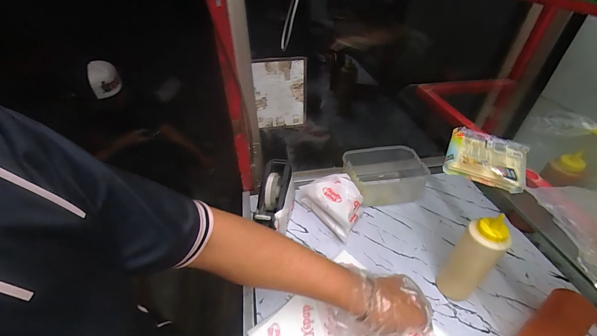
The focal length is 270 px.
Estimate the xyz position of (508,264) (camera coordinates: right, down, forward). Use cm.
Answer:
(42.8, 19.6, 55.1)

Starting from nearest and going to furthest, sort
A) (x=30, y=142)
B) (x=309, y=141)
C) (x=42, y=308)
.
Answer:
(x=42, y=308)
(x=30, y=142)
(x=309, y=141)

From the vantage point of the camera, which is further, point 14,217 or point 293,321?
point 293,321

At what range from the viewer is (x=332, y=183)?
2.042 feet

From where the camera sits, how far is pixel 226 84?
0.541 m

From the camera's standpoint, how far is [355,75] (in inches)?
37.58

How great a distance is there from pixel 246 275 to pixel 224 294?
113.8 centimetres

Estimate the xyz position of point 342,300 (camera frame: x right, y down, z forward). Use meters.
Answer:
(0.062, 0.187, 0.380)

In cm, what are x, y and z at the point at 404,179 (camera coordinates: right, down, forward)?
(27.1, 3.0, 69.4)

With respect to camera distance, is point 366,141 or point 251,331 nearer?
point 251,331

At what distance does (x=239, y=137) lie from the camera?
611 mm

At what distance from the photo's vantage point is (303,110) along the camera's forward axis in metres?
0.618

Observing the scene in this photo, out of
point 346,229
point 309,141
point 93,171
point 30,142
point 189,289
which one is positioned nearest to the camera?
point 30,142

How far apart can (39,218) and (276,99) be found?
44.6 centimetres

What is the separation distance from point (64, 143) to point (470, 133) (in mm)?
527

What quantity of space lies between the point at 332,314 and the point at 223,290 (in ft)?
3.600

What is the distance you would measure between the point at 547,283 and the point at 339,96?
86.0cm

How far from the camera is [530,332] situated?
426 mm

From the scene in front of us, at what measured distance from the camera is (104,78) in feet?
3.601

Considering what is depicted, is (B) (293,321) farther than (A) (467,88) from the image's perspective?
No

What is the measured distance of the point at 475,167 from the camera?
36.7 cm

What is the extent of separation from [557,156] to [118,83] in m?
1.423

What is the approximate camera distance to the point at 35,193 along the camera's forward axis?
201 mm
